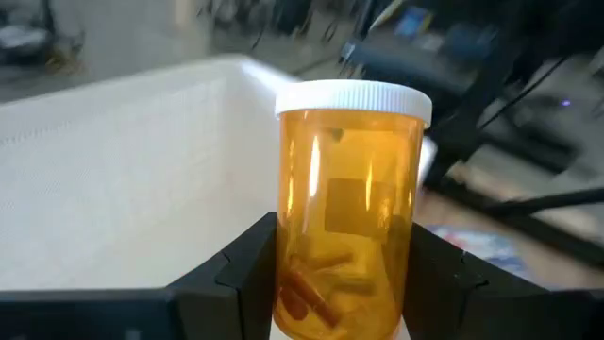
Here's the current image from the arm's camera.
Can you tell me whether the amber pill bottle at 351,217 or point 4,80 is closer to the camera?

the amber pill bottle at 351,217

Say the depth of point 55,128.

roughly 27.5cm

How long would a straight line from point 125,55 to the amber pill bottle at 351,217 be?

roughly 348.6cm

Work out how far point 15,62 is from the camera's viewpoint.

roughly 231.5cm

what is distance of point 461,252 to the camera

roughly 7.4cm

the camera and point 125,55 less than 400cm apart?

yes

